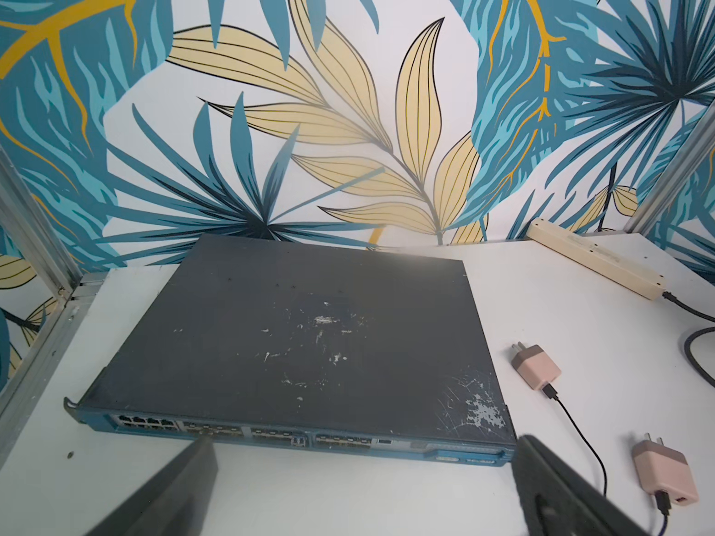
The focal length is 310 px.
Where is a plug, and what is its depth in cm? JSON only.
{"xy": [662, 465], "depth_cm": 33.3}
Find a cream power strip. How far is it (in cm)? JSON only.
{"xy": [579, 249], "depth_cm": 61.6}
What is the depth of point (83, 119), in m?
0.386
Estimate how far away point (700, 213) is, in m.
0.664
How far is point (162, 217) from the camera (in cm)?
48.4
